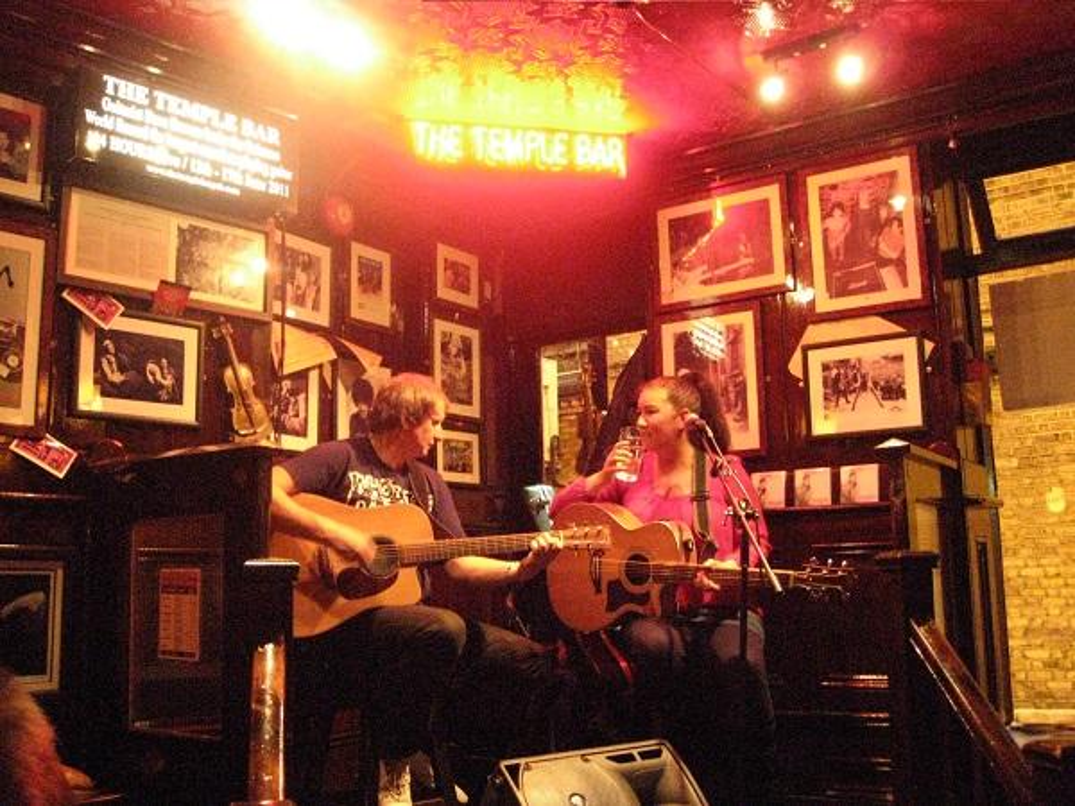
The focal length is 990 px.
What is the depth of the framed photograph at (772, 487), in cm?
559.0
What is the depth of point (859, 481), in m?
5.371
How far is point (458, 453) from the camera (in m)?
6.254
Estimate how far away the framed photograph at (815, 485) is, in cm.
547.7
